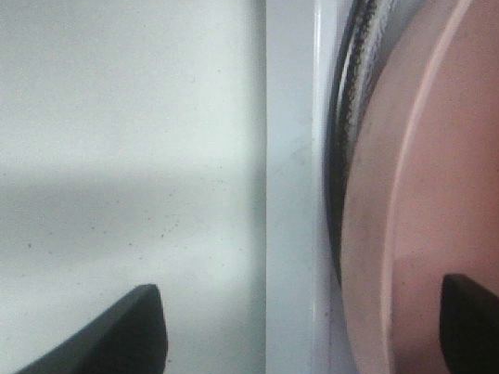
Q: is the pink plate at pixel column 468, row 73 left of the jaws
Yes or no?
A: no
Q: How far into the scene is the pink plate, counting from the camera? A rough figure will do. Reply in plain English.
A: It's about 16 cm away.
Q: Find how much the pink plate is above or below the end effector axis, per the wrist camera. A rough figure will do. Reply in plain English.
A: The pink plate is 5 cm up.
